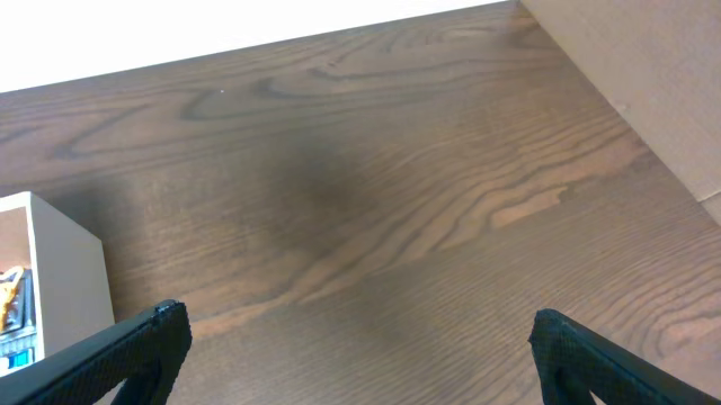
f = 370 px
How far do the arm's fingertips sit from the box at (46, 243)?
27.4 centimetres

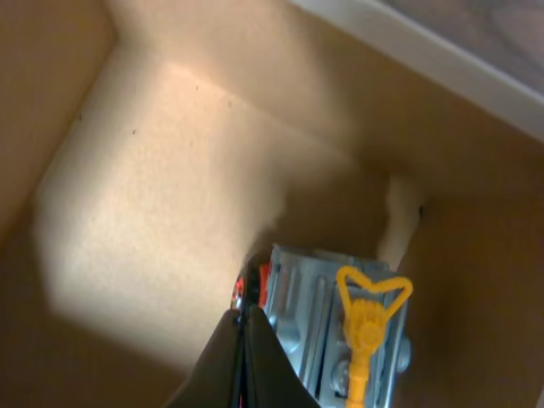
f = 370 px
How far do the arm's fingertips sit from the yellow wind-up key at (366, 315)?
4.5 centimetres

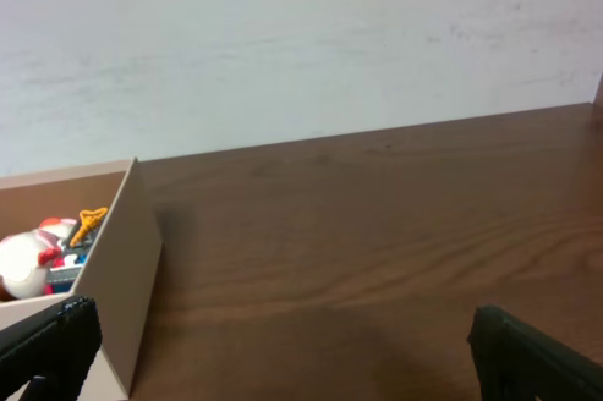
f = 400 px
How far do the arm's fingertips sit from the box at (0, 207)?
39.3 centimetres

